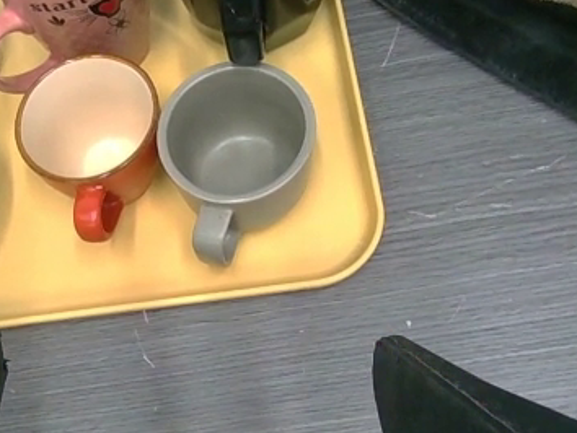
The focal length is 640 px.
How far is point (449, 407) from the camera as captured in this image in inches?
4.24

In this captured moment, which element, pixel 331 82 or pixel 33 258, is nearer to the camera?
pixel 33 258

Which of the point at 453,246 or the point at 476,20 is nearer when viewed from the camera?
the point at 453,246

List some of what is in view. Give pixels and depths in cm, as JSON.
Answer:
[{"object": "tiny orange cup", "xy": [90, 126], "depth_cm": 30.9}, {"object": "tiny grey cup", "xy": [235, 134], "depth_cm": 31.5}]

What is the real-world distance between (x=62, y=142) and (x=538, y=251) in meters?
0.226

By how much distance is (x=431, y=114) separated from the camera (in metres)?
0.335

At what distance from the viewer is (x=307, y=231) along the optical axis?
1.011ft

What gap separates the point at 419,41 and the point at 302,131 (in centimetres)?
11.1

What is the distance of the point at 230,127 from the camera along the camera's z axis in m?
0.311

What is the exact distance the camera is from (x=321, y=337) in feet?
0.957

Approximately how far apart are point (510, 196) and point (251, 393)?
0.498 feet

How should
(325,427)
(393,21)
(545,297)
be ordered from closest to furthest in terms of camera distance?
1. (325,427)
2. (545,297)
3. (393,21)

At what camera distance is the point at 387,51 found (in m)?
0.350

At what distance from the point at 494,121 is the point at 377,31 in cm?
7.7

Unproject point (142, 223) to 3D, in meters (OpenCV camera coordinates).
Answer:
(-0.072, 0.004, 0.311)

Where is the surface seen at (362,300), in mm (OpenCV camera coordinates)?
(33, 39, 298)

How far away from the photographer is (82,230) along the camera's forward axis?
260mm

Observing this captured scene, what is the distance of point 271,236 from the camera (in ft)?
1.008
